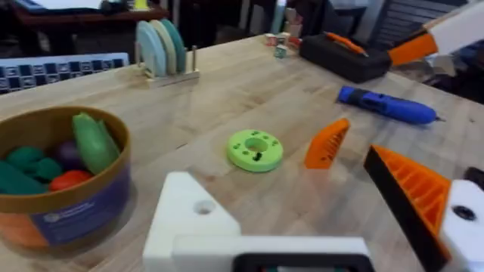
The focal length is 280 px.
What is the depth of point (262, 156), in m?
0.416
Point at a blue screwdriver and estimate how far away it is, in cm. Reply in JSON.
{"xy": [404, 109], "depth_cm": 58.9}
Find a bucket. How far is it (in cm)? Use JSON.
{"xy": [63, 218], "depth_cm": 23.8}
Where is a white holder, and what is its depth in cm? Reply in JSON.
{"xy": [156, 81], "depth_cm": 58.4}
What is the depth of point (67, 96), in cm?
51.2
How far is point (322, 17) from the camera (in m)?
1.692
